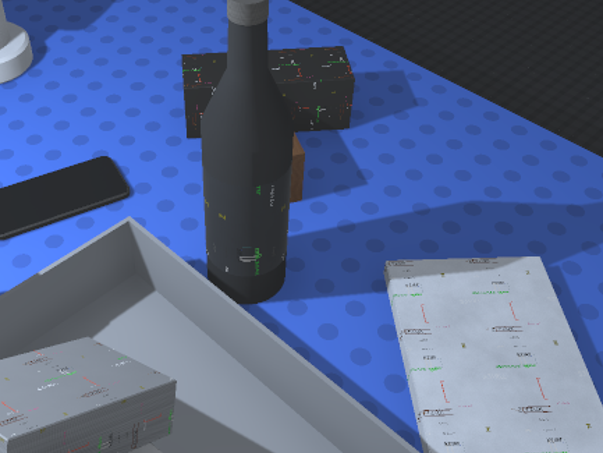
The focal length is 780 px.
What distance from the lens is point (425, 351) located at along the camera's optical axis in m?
0.689

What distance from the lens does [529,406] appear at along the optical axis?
25.86 inches

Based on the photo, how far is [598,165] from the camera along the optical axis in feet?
2.974

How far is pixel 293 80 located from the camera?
2.862ft

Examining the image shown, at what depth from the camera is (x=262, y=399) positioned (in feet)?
2.170

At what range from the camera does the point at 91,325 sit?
0.704 m

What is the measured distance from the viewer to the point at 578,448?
63.3 cm

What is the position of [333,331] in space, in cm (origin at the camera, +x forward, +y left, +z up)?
(72.0, -2.9, -9.5)

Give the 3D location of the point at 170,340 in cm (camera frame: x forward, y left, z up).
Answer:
(69.8, 11.8, -10.3)

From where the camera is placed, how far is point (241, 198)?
63.8 centimetres

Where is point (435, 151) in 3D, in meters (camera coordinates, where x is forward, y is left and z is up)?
(0.910, -0.153, 0.087)

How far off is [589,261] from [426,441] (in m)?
0.287

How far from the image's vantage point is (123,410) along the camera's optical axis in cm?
52.0
